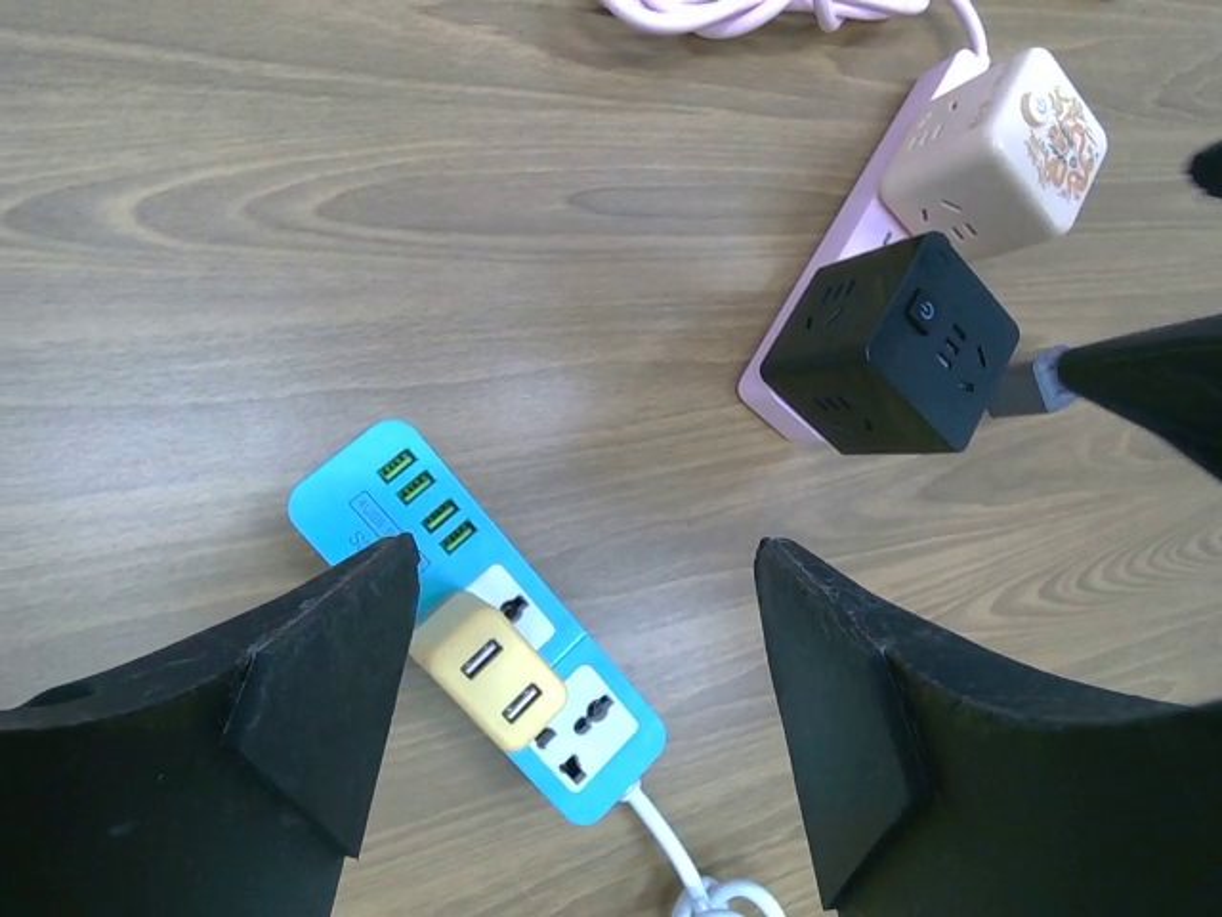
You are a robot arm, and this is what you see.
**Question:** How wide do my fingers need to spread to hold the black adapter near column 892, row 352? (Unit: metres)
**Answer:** 0.080 m

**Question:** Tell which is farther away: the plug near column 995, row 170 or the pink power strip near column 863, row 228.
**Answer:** the pink power strip

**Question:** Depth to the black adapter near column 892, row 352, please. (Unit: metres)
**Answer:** 0.247 m

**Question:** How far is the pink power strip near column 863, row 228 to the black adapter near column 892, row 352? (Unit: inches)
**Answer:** 3.8 in

